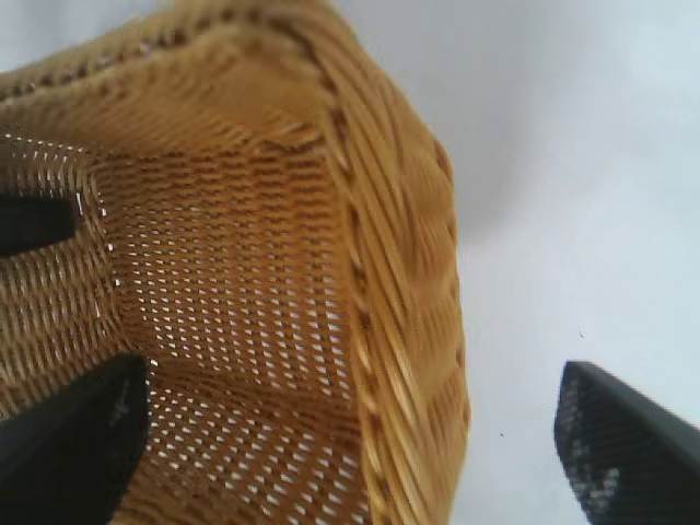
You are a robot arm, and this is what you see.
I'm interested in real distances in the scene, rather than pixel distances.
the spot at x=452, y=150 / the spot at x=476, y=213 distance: 3.3 cm
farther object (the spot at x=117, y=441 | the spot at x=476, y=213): the spot at x=476, y=213
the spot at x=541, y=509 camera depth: 27.9 cm
